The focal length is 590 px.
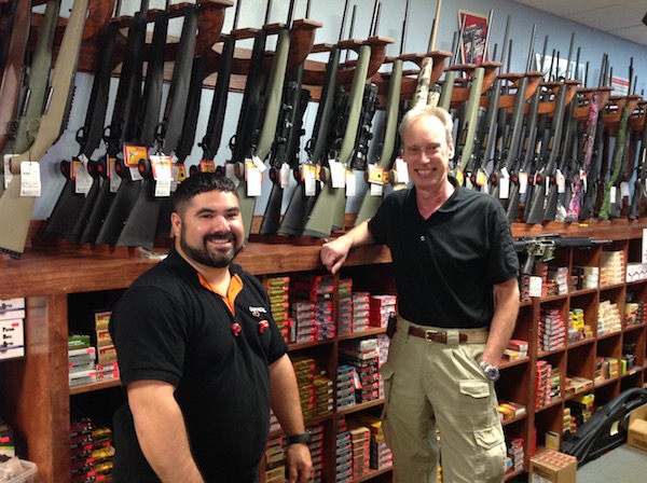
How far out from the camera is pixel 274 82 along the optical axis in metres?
2.39

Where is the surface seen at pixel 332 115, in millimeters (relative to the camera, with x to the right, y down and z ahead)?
(42, -572, 2684)

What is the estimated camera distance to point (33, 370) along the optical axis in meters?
1.72

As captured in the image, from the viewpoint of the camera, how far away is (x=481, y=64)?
3.41m

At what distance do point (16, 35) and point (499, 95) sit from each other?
9.52ft

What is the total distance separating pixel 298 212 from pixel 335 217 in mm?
214

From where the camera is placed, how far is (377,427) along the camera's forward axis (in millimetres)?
2680

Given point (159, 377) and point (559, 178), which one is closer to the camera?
point (159, 377)

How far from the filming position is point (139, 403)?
4.63 ft

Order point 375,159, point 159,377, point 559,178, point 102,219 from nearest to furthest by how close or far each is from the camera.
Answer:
point 159,377, point 102,219, point 375,159, point 559,178

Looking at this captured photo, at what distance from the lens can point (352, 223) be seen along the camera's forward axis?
3.34 metres

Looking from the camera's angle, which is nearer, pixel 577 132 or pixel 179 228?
pixel 179 228

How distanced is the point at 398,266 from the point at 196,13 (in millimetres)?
1188

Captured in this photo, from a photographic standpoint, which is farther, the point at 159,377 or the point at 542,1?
the point at 542,1

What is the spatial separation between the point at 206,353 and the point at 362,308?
1207 mm

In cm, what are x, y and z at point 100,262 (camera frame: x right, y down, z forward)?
(-69, 7, 184)

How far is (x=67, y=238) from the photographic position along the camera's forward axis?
83.5 inches

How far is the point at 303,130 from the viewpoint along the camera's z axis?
2.59 metres

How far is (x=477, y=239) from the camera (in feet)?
7.01

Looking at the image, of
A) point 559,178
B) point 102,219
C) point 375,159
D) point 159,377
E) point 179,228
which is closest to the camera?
point 159,377

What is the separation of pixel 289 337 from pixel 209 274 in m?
0.80

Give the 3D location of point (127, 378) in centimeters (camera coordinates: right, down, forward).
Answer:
(-46, 33, 140)

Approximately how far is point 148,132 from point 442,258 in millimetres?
1139
